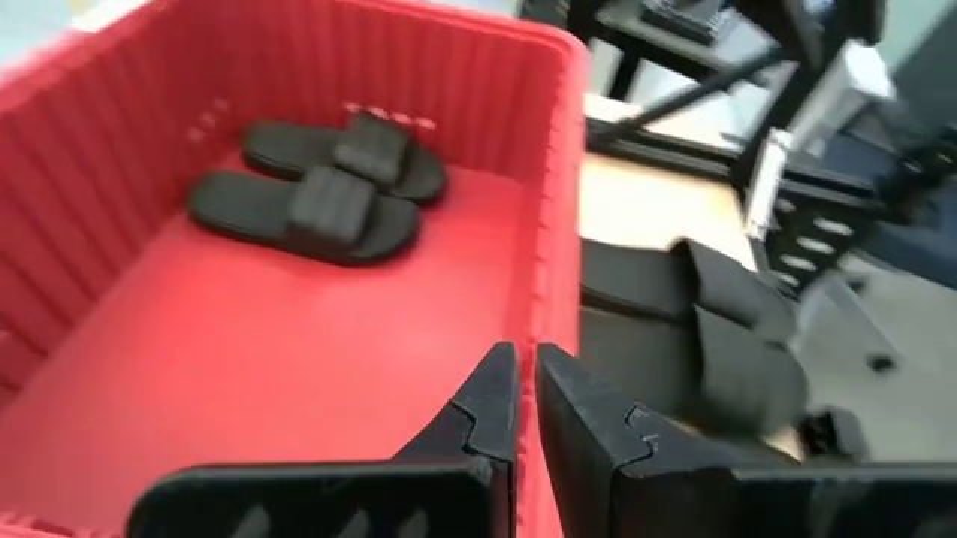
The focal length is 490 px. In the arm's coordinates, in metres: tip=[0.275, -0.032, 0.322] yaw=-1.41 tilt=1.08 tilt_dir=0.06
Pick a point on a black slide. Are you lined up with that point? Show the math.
Black slide: at (323, 218)
Going straight down, the gripper lands: below the picture
Error right in the picture ≈ -0.127 m
Error up in the picture ≈ 0.317 m
Picture right, in the arm's axes = (cos(yaw), sin(yaw)) = (cos(-1.41), sin(-1.41)) = (0.160, -0.987)
Picture up, in the arm's axes = (-sin(yaw), cos(yaw)) = (0.987, 0.160)
Move = error right × picture right + error up × picture up = -0.127 × (0.160, -0.987) + 0.317 × (0.987, 0.160) = (0.293, 0.176) m
Target = tip + move = (0.275, -0.032) + (0.293, 0.176) = (0.568, 0.144) m
Distance to move = √(0.293² + 0.176²) = 0.342 m
Lined up (within 0.02 m)? 0.342 ≥ 0.02, so no
